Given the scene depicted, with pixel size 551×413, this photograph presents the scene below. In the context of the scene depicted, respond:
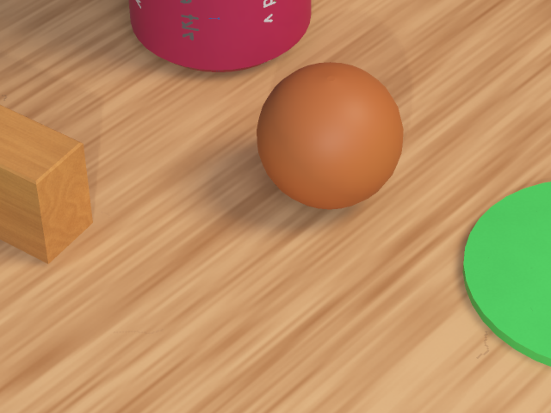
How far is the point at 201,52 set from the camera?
2.125 feet

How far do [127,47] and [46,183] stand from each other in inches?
5.18

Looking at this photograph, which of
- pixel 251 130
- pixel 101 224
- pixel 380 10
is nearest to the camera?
pixel 101 224

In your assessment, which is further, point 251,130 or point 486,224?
point 251,130

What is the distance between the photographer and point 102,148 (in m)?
0.628

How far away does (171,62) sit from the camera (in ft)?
2.157

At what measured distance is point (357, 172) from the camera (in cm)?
57.0

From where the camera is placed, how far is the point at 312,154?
56.6 cm

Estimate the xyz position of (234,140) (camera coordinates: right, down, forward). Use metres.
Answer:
(-0.016, -0.026, 0.631)

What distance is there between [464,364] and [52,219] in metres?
0.155

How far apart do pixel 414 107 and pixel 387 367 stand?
13.9 centimetres

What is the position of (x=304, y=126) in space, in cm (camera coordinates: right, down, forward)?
(1.0, -2.8, 56.6)

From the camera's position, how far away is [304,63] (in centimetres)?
66.6

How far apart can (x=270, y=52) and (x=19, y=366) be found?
0.183 m

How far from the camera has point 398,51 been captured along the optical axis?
67.1 cm

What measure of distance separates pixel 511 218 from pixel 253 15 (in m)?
0.135

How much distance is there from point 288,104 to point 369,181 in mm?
40

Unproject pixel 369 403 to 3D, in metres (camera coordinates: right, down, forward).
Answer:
(0.032, 0.066, 0.534)

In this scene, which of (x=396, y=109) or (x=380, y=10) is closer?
(x=396, y=109)

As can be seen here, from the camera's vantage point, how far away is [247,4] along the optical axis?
2.077ft

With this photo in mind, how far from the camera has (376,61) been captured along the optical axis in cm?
66.7

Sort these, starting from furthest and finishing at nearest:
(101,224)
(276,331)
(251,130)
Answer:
1. (251,130)
2. (101,224)
3. (276,331)
